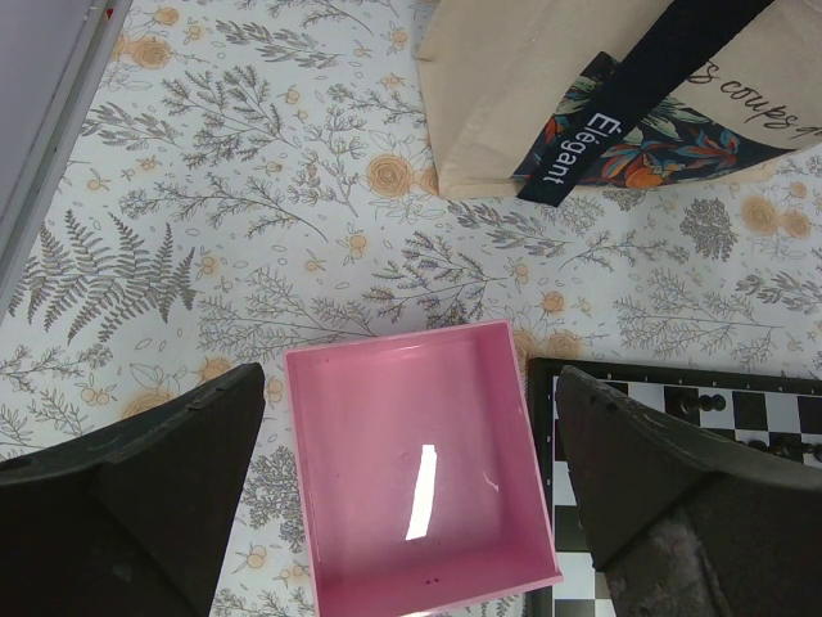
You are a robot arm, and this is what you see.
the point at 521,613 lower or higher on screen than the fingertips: lower
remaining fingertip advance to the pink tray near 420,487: 6 cm
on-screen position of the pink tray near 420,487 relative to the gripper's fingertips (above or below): below
